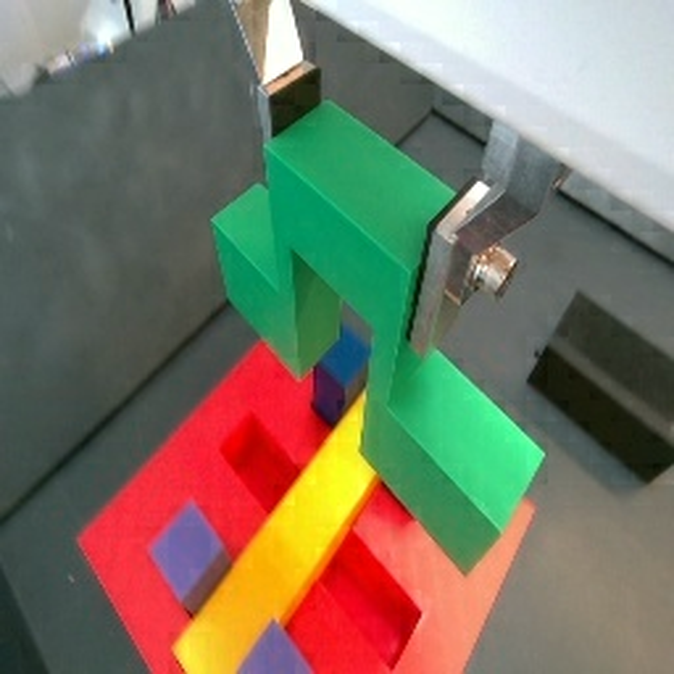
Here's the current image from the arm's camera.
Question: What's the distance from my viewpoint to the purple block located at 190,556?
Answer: about 8.9 inches

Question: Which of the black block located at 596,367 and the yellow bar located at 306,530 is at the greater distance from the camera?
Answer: the black block

